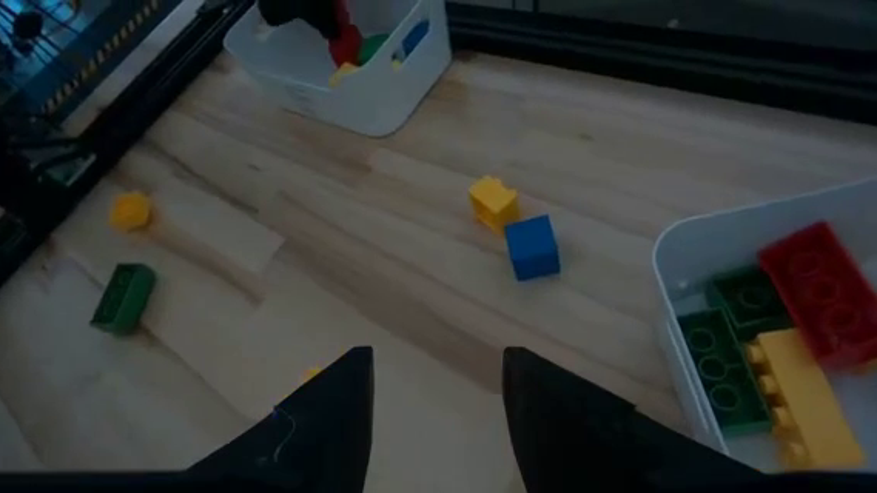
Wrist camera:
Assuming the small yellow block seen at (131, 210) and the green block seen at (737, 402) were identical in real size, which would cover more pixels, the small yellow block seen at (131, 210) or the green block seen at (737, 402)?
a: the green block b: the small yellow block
a
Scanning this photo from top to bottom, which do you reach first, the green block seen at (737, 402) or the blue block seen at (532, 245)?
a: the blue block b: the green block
a
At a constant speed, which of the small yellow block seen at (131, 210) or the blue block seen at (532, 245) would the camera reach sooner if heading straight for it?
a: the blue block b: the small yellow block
a
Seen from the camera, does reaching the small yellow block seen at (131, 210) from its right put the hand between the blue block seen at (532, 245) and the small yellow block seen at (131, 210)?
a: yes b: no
a
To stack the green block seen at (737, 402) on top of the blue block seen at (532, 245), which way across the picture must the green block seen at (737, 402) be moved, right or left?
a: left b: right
a
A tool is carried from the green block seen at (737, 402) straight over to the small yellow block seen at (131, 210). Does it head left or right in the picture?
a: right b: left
b
